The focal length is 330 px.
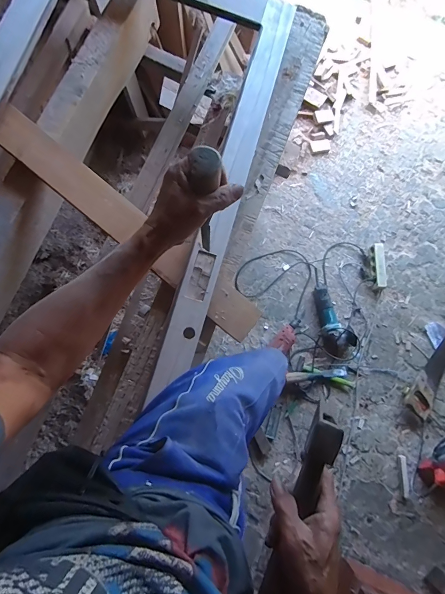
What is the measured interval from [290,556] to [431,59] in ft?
7.318

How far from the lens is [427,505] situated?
1.263m

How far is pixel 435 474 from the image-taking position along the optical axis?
1227 millimetres

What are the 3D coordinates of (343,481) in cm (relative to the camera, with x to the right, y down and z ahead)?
(45.9, 69.3, 127.1)

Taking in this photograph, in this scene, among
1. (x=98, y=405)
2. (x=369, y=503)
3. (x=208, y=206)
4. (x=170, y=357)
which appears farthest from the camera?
(x=369, y=503)

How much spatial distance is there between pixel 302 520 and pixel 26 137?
2.650 ft

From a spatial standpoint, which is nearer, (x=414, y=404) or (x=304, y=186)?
(x=414, y=404)

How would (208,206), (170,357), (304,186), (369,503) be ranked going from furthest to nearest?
(304,186), (369,503), (170,357), (208,206)

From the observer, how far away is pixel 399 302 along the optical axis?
55.94 inches

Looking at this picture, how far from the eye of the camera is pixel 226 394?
0.544 metres

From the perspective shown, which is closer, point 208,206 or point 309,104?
point 208,206

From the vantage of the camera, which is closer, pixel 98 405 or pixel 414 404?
pixel 98 405

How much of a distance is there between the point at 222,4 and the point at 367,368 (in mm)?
1305

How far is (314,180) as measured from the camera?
150.2 cm

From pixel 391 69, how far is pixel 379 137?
38.8 cm

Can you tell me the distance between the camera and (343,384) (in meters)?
1.358

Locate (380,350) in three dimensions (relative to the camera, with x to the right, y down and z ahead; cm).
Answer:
(65.9, 22.0, 139.0)

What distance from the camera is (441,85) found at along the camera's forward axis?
1637 millimetres

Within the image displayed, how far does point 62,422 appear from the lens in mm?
1148

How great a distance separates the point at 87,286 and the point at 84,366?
888mm

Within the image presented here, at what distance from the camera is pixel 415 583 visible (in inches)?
48.21

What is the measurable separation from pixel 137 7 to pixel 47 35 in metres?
0.242

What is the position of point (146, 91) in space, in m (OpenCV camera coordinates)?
(-0.289, -0.788, 1.231)
